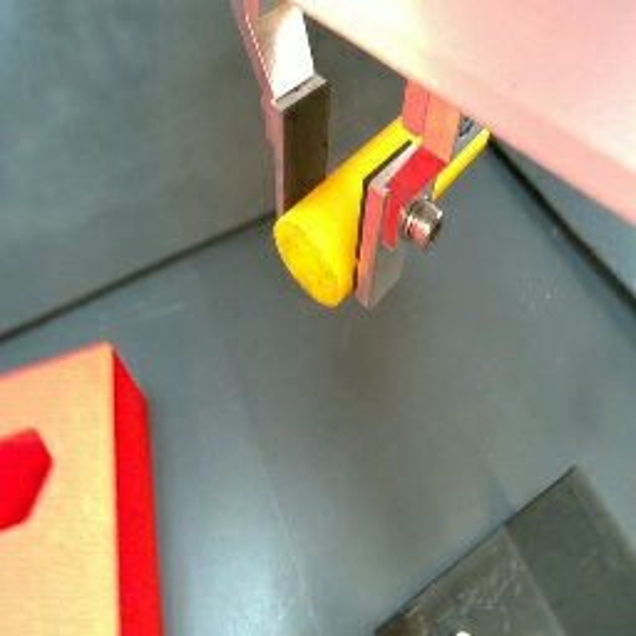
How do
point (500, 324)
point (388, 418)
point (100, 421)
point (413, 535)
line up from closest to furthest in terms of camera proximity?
point (100, 421) < point (413, 535) < point (388, 418) < point (500, 324)

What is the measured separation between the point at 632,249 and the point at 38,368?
0.354m

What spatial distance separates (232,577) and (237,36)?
0.819ft

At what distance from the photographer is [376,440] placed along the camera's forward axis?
22.1 cm

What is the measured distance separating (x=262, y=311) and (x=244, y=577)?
0.396 feet

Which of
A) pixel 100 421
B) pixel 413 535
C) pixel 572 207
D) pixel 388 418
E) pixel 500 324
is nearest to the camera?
pixel 100 421

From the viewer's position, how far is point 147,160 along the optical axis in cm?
25.6

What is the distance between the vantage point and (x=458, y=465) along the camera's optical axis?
21.5 centimetres

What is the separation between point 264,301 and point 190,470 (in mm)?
94

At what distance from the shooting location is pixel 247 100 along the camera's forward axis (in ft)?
0.882

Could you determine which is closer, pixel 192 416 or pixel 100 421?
pixel 100 421

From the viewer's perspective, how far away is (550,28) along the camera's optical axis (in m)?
0.057

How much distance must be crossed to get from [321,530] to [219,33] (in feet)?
0.791

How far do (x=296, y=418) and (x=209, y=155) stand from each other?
14.8 centimetres

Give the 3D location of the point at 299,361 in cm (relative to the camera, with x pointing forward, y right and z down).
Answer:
(24.3, -0.7, 1.9)

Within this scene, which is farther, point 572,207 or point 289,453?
point 572,207

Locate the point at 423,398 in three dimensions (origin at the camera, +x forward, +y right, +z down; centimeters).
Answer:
(23.2, 6.7, 3.5)

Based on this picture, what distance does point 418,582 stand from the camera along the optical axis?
0.191 m

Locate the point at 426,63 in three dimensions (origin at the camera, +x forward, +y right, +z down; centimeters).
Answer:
(7.0, 2.1, -3.5)

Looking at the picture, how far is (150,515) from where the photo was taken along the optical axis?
0.199 meters

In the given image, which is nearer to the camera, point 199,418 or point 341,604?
point 341,604

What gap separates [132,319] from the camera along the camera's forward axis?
258mm

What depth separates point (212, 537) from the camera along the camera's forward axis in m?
0.201
